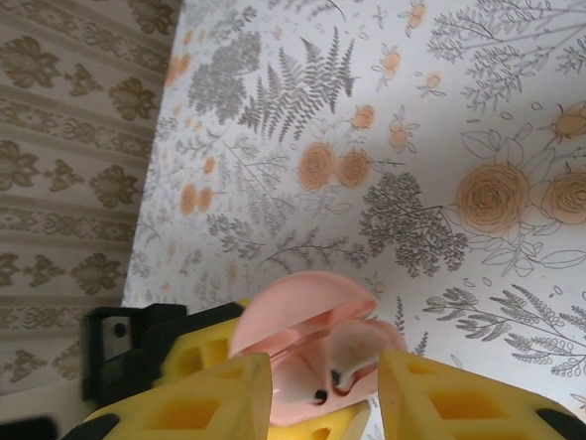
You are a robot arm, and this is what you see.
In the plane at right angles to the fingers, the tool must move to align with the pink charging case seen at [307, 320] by 0.4 cm to the left and 0.2 cm up.
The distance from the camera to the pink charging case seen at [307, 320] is 10.6 cm.
